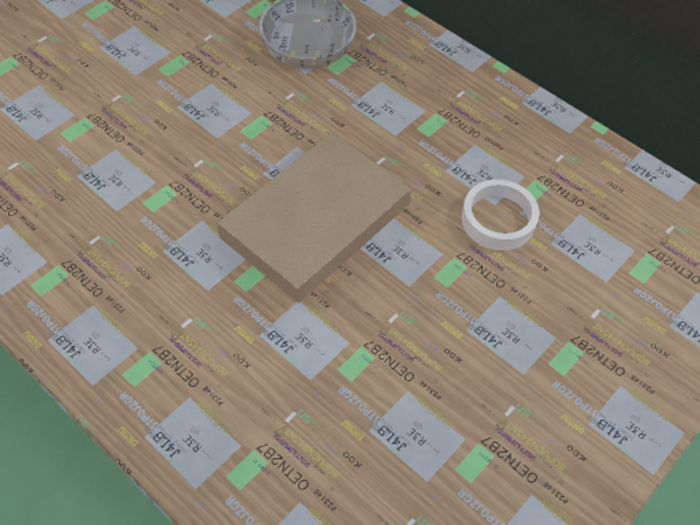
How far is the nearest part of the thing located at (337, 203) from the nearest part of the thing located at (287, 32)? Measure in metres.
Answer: about 0.14 metres
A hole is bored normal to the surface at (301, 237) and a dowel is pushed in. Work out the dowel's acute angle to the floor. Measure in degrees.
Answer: about 90 deg
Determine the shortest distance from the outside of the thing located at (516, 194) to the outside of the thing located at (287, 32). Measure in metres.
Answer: about 0.29 metres
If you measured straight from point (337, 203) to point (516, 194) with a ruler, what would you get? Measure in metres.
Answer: about 0.23 metres
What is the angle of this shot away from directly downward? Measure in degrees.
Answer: about 33 deg
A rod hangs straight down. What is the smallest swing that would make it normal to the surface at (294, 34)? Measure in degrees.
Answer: about 0 deg
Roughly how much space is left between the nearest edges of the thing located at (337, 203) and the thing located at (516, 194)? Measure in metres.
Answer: about 0.07 metres
